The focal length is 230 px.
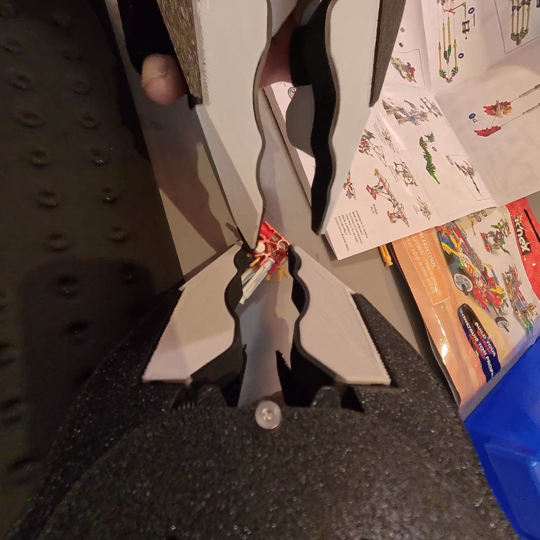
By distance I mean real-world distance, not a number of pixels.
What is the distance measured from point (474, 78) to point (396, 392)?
465 mm

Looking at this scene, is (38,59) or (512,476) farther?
(512,476)

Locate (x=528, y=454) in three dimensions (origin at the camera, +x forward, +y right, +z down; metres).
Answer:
(0.147, 0.168, 0.120)

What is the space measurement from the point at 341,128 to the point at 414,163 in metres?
0.195

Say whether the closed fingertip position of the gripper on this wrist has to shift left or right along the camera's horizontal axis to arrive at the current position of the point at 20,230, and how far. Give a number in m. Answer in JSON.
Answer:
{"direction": "left", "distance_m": 0.111}

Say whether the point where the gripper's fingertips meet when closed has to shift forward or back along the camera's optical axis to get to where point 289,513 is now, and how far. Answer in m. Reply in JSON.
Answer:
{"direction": "back", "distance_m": 0.114}

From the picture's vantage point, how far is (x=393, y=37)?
3.80 inches

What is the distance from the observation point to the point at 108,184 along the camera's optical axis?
119mm

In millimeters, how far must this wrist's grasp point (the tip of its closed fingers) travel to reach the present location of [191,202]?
62

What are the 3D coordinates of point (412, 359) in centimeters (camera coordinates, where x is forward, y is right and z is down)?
(6.8, 4.3, 2.7)

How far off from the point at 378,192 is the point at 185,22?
18.5 cm

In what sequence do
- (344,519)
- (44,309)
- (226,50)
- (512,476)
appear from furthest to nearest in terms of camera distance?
(512,476) > (44,309) > (226,50) > (344,519)

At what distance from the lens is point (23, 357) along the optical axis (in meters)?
0.091

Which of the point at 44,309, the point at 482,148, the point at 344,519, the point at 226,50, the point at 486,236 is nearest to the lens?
the point at 344,519

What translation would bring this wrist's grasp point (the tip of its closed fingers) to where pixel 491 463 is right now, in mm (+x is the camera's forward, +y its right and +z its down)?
(20, 168, 162)

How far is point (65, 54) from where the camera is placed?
12.6cm

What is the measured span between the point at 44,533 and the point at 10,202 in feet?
0.411

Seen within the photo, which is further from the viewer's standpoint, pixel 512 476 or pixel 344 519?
pixel 512 476

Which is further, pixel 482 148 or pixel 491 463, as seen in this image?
pixel 482 148

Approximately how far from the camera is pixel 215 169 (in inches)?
3.87

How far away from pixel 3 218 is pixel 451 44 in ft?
1.712

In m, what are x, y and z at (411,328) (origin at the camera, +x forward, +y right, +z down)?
(0.203, 0.126, 0.052)

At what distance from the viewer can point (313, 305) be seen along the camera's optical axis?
0.288ft

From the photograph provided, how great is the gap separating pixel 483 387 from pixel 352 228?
0.597 ft

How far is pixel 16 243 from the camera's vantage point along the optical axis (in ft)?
0.323

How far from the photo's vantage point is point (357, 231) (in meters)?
0.191

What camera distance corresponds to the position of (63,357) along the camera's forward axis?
0.096 metres
